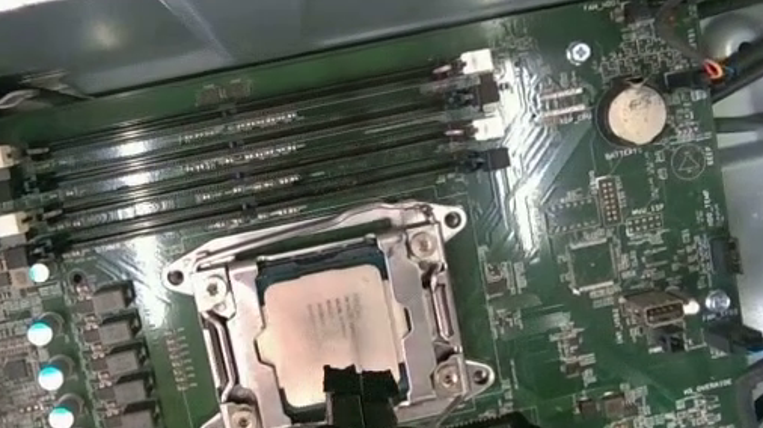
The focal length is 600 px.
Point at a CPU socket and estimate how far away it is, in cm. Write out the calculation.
Position in the image: (296, 299)
Edge pixels: (206, 345), (453, 302)
Apparent size = sqrt((453 - 206)^2 + (345 - 302)^2) = 251 px
Physical size ≈ 8.3 cm
Depth = focal length * physical size / apparent size = 600 * 8.3 / 251 = 19.8 cm
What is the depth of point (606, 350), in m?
0.209
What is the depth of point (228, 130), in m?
0.196
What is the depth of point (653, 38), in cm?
20.2
